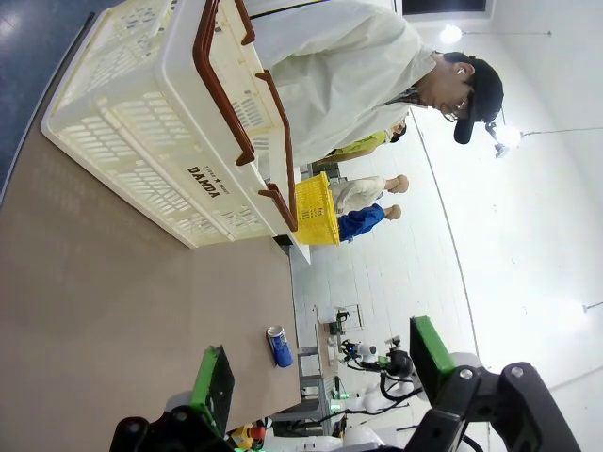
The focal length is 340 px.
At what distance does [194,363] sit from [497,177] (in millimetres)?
5293

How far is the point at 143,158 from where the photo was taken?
0.349 metres

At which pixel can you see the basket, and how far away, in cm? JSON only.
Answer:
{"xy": [152, 142], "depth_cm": 32.9}

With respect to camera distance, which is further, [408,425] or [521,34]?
[521,34]

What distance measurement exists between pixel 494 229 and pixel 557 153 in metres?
1.805

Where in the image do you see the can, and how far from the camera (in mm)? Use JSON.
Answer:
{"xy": [278, 346], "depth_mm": 965}

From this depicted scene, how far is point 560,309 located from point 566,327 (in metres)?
0.271

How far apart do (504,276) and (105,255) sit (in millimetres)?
4861

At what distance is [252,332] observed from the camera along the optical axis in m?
0.844

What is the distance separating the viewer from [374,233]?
5.115 meters

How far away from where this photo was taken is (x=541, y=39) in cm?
415.1

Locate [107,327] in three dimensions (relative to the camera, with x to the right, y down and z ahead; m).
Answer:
(-0.241, 0.117, 0.359)

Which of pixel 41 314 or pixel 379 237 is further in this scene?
pixel 379 237

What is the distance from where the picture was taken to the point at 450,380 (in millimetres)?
96

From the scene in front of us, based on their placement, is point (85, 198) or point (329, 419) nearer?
point (85, 198)

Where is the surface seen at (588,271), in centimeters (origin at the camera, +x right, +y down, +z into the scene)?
(397.9, 56.0, 355.0)

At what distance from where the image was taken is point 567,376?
10.429 feet

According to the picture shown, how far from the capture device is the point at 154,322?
1.512 ft

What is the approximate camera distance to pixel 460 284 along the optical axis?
438.3cm
